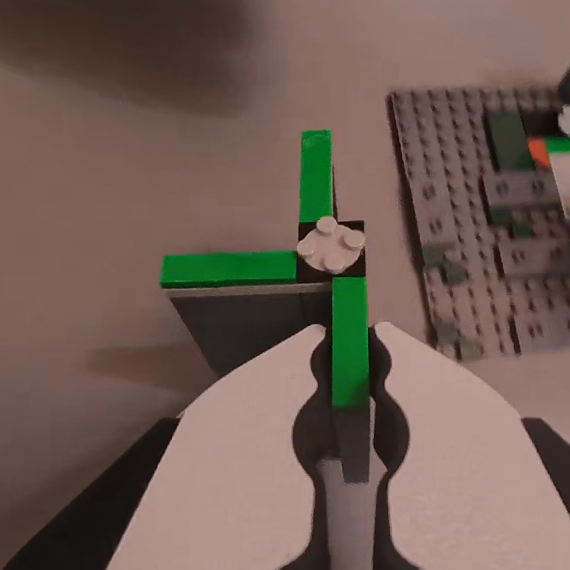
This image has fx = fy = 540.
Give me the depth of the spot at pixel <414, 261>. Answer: approximately 0.222 m
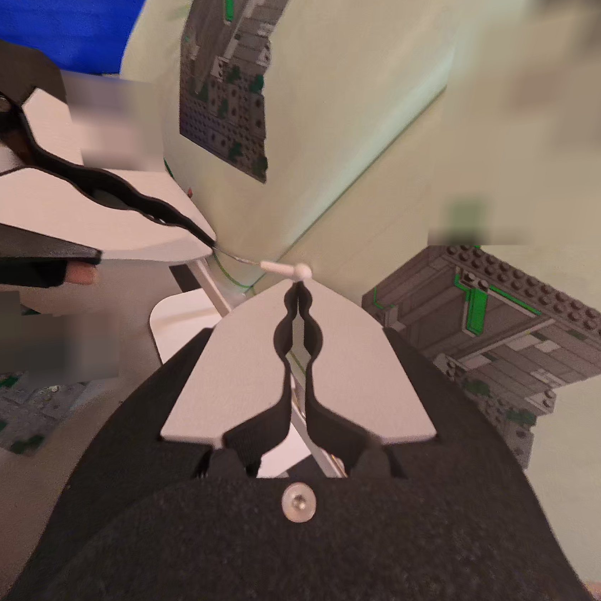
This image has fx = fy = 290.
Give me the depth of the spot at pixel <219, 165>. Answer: approximately 0.158 m
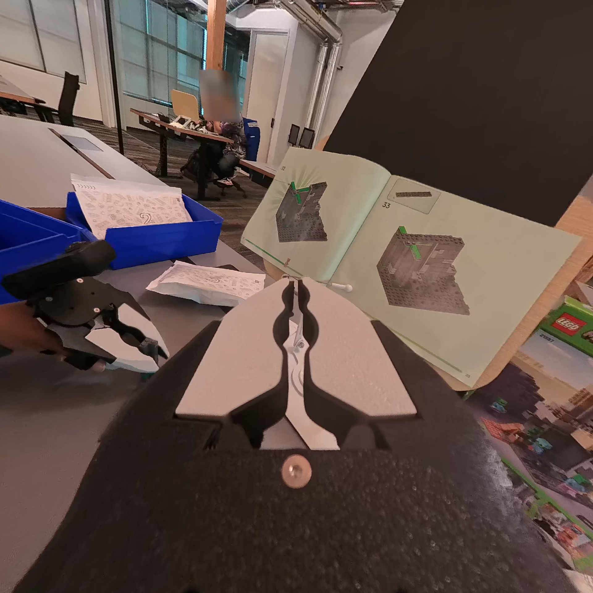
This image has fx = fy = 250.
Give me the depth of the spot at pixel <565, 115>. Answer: approximately 0.249 m
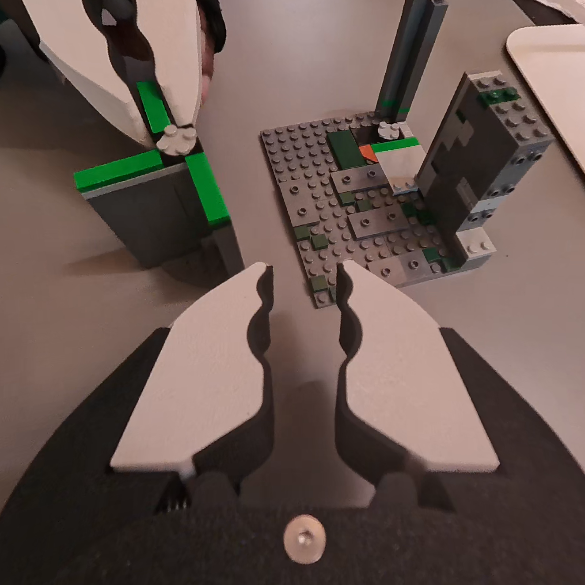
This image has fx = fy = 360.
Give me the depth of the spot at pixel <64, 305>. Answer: approximately 0.187 m
